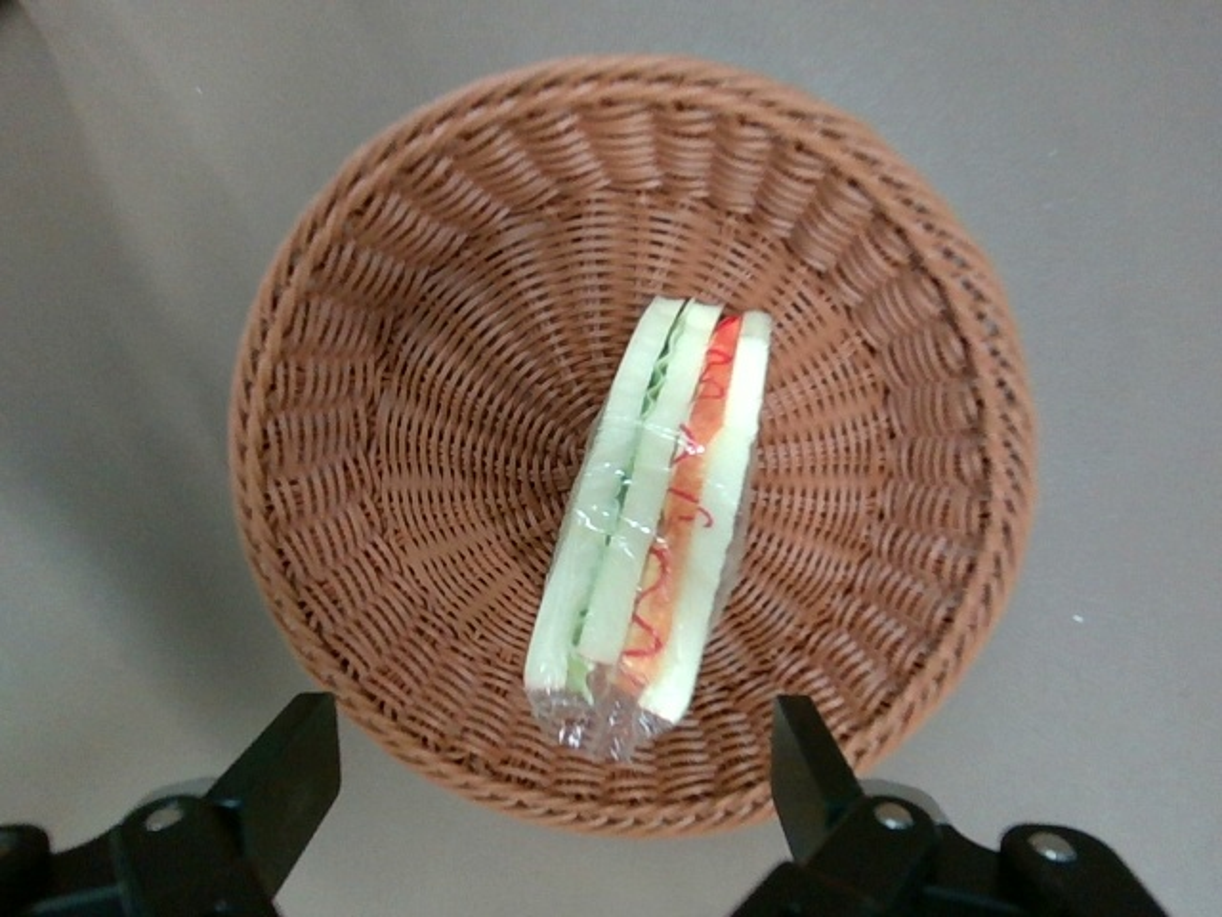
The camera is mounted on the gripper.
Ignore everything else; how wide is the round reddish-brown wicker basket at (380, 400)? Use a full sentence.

The real width of the round reddish-brown wicker basket at (380, 400) is roughly 11.5in.

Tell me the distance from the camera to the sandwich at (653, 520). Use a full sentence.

Looking through the camera, the sandwich at (653, 520) is about 9.0in away.

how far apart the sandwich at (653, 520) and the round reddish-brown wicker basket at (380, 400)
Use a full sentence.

Between the sandwich at (653, 520) and the round reddish-brown wicker basket at (380, 400), the distance is 5.9in.

